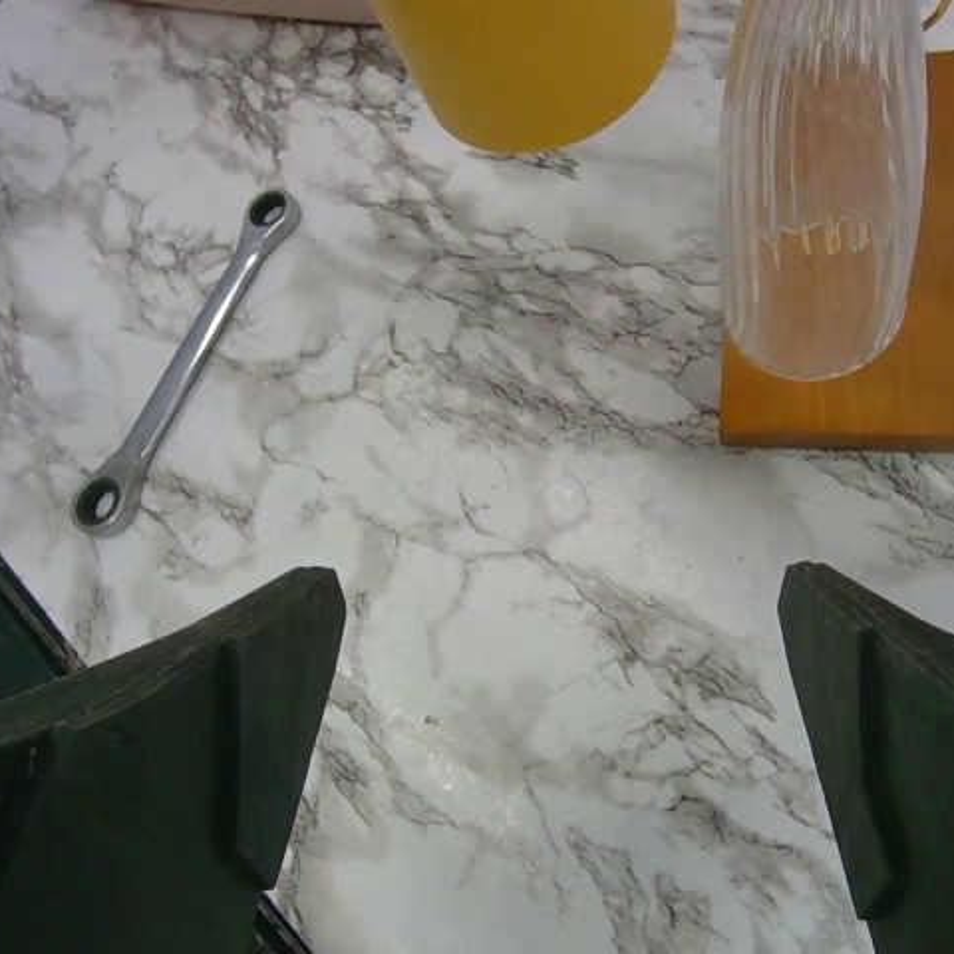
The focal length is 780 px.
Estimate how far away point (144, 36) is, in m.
0.577
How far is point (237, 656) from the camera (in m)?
0.105
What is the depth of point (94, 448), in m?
0.458
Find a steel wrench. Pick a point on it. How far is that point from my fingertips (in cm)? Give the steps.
Where the fingertips would meet: at (559, 584), depth ~ 14.9 cm
Steel wrench: at (106, 501), depth ~ 44.0 cm
Ahead = object depth - fingertip depth = 44.0 - 14.9 = 29.1 cm
Right of the fingertips ~ -27.0 cm
Down from the fingertips ~ -0.8 cm
Distance = sqrt(ahead**2 + right**2 + down**2) = sqrt(29.1**2 + (-27.0)**2 + (-0.8)**2) = 39.7 cm
